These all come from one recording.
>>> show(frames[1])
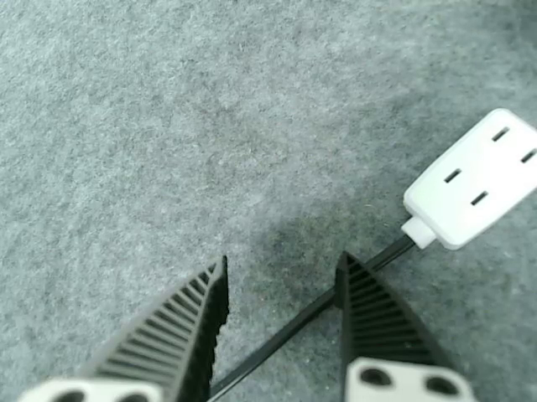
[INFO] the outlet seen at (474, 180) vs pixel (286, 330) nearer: The outlet seen at (474, 180)
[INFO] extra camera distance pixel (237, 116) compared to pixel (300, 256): 4 cm
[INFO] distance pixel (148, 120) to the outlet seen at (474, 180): 17 cm
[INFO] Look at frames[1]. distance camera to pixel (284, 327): 16 cm
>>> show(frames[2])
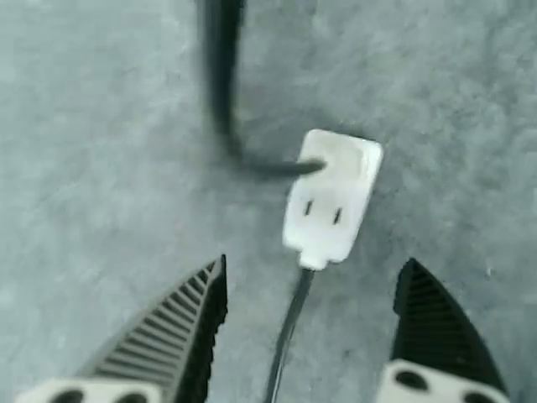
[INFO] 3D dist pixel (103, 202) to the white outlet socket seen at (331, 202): 13 cm
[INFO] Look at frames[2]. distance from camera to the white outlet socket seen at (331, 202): 15 cm
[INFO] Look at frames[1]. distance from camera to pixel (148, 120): 22 cm
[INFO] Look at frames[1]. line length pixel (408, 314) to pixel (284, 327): 7 cm
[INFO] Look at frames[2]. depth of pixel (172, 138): 19 cm
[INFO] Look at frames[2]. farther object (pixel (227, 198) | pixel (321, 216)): Pixel (227, 198)
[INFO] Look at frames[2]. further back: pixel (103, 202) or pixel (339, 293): Pixel (103, 202)
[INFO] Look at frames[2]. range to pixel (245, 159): 18 cm
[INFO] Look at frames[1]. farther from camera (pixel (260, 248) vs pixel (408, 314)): Pixel (260, 248)
